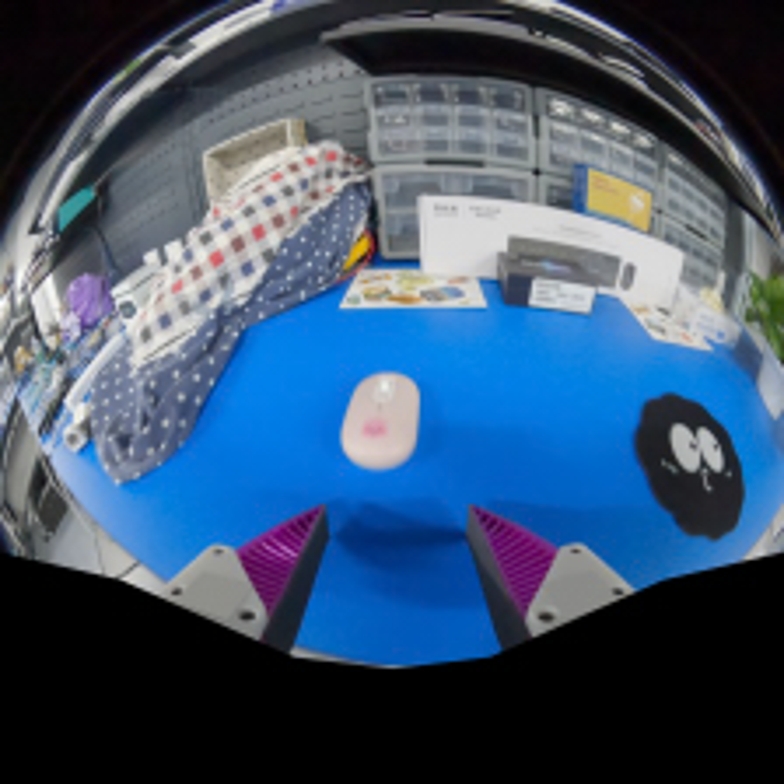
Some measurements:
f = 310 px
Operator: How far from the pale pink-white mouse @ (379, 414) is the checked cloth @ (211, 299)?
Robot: 31.3 centimetres
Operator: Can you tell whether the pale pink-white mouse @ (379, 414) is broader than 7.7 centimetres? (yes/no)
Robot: no
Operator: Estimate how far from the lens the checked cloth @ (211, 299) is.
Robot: 36.3 centimetres
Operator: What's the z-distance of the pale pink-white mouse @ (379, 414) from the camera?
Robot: 23.6 centimetres
